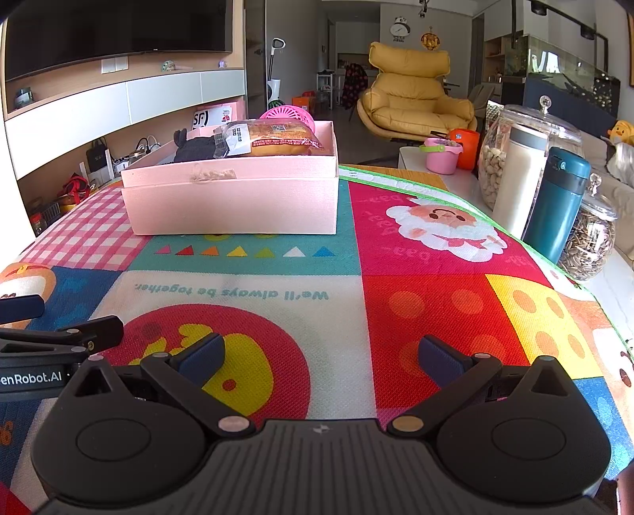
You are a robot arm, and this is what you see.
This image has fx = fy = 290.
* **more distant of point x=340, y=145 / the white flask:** point x=340, y=145
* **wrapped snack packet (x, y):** x=274, y=139
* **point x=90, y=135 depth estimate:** 29.7 inches
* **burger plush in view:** no
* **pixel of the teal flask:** x=559, y=202
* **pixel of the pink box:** x=232, y=198
